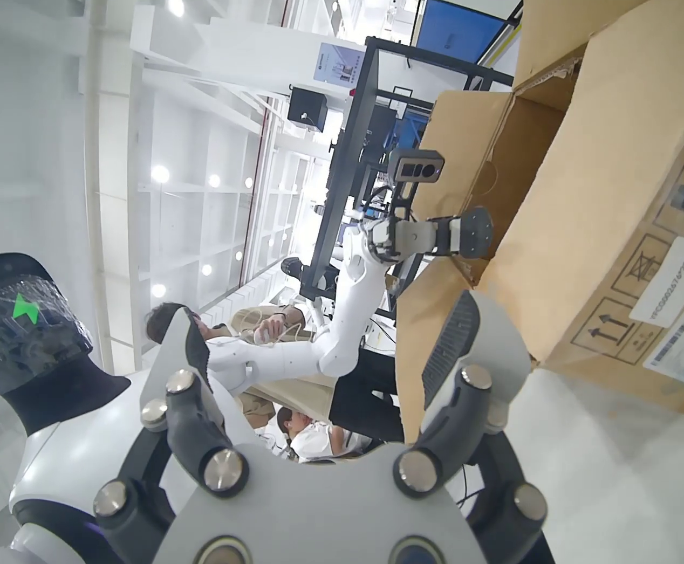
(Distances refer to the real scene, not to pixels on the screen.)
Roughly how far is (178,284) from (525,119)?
17.734 ft

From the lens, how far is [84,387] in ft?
1.166

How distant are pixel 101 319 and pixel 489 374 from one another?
5.140m

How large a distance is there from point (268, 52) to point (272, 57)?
78mm

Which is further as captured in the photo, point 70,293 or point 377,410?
point 70,293

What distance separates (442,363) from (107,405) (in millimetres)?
466

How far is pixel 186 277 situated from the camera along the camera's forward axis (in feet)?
15.640

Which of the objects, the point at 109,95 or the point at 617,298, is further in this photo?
the point at 109,95

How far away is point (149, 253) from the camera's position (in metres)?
3.933

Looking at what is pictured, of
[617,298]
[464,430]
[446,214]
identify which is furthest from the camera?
[446,214]

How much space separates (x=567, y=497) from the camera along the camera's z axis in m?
0.263

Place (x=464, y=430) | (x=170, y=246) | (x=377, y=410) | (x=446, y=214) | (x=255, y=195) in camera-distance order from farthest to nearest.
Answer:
1. (x=255, y=195)
2. (x=170, y=246)
3. (x=377, y=410)
4. (x=446, y=214)
5. (x=464, y=430)

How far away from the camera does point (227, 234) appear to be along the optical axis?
17.608 feet

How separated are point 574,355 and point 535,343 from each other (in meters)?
0.022

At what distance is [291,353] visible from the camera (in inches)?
23.62

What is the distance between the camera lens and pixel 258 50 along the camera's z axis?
305.1cm

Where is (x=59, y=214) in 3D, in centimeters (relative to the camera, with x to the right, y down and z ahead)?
(-336.3, -79.8, 278.8)

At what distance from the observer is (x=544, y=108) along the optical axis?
338 millimetres

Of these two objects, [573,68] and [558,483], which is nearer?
[573,68]

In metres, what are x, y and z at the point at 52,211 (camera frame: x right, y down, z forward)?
(-3.373, -0.812, 2.702)

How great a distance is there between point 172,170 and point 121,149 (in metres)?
0.918

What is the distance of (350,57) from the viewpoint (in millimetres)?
2949

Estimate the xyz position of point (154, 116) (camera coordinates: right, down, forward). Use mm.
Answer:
(-2556, -2242, 3272)
